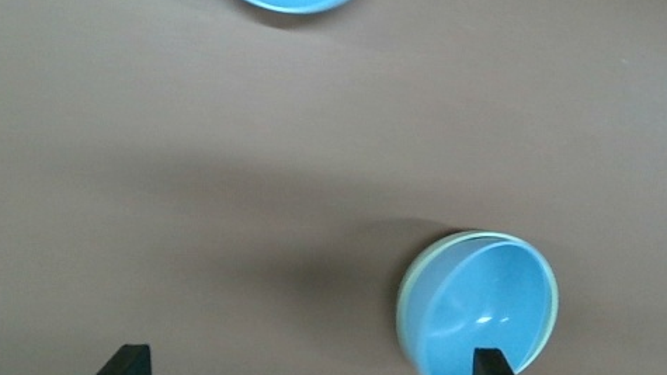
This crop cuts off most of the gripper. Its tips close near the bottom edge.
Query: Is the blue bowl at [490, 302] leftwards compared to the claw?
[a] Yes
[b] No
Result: b
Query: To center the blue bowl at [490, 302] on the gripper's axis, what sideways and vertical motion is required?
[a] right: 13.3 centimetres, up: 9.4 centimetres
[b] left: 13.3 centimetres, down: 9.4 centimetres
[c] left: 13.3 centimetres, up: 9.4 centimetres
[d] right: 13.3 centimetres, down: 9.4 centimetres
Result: d
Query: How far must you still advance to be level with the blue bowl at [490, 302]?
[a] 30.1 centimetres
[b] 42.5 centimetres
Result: a
